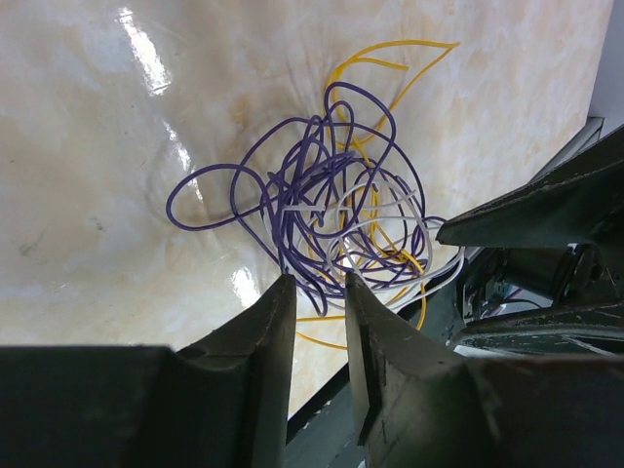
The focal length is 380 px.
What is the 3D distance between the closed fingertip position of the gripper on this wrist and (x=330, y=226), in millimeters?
85

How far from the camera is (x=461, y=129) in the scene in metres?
0.299

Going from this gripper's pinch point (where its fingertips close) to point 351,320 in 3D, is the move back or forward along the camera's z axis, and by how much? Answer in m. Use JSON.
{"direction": "back", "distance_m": 0.029}

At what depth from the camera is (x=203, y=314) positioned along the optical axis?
18.7 centimetres

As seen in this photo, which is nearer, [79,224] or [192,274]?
[79,224]

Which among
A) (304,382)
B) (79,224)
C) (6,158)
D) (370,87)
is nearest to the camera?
(6,158)

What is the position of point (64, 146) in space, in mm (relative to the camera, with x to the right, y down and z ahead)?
(-84, -29, 125)

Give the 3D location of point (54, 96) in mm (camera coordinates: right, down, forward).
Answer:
(-83, -44, 119)

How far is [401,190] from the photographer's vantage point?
0.874ft

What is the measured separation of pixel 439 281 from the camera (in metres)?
0.362

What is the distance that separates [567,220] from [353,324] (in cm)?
10.8

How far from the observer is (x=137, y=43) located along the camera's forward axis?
0.426 feet

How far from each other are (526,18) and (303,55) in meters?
0.244

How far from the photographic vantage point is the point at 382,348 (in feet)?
0.251

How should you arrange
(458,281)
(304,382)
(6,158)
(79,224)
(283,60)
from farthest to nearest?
(458,281) > (304,382) > (283,60) > (79,224) > (6,158)

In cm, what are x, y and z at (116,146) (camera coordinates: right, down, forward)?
(-7.2, -3.2, 13.6)

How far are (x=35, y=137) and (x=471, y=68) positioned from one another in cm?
27.6

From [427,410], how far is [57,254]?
0.138 meters

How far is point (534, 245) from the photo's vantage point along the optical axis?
0.569 feet

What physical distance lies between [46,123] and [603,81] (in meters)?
0.681

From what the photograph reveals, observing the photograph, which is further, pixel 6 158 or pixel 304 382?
pixel 304 382

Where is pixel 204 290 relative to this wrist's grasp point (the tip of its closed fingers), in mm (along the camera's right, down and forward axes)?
(-55, 8, 34)

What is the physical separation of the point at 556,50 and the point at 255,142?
14.34 inches

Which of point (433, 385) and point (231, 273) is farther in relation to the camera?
point (231, 273)

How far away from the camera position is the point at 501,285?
445mm

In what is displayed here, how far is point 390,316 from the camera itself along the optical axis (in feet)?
0.324

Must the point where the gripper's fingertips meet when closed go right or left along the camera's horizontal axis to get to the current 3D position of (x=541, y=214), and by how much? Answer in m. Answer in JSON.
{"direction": "right", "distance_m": 0.091}
